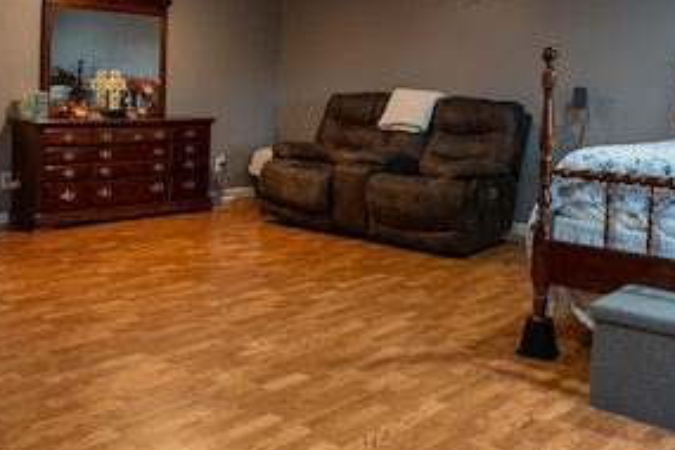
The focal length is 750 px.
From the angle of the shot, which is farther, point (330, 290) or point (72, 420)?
point (330, 290)

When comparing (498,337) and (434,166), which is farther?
(434,166)

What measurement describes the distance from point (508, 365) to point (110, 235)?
327cm

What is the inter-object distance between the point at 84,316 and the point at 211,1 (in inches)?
155

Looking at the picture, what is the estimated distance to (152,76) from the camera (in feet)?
20.9

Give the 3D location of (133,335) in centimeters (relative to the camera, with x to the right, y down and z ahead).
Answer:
(-92, 48, 345)

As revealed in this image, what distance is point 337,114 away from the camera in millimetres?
6552

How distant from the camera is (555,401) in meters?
2.92

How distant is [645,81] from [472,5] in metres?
1.51

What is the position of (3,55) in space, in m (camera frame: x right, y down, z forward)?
(-2.52, -1.28, 5.48)

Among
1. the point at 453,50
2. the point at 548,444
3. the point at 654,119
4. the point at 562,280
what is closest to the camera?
the point at 548,444

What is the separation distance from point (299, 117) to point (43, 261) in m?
3.30

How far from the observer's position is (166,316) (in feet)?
12.2

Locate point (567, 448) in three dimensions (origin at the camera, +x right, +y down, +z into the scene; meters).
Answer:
(0.74, 0.70, 2.56)

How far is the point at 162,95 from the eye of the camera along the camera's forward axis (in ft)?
21.2

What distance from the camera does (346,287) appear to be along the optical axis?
4.30 meters

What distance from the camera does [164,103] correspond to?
21.4 ft

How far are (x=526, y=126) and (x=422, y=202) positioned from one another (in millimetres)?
1241

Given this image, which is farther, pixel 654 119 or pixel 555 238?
pixel 654 119

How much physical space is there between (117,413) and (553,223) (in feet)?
6.51

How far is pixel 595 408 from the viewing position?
113 inches

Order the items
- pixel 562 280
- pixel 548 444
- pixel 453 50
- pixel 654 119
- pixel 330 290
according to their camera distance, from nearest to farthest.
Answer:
pixel 548 444
pixel 562 280
pixel 330 290
pixel 654 119
pixel 453 50

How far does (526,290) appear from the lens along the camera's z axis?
435cm
